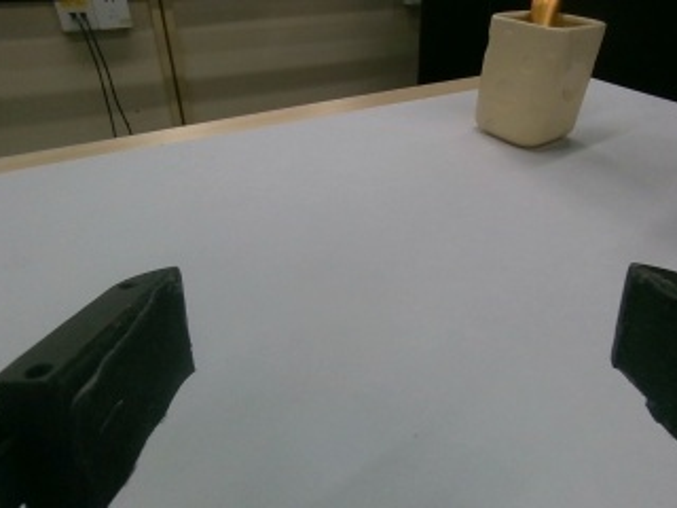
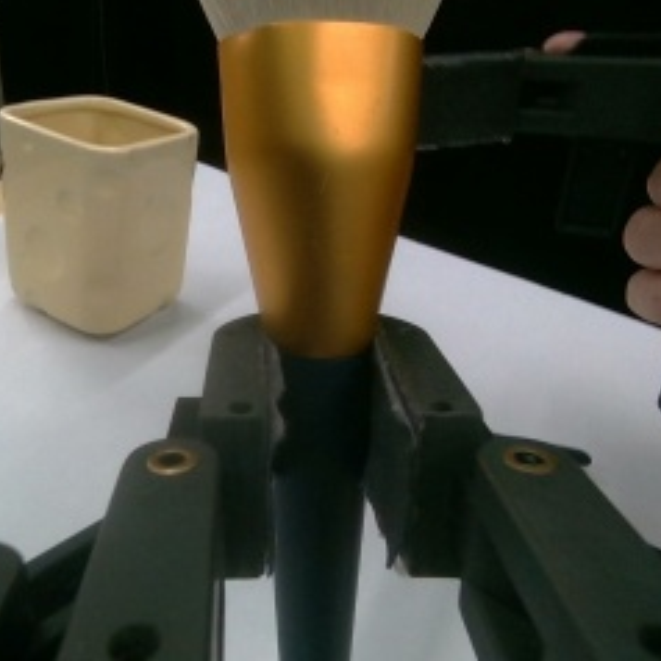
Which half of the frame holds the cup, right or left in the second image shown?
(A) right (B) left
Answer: (B)
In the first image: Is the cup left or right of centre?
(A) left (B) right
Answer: (B)
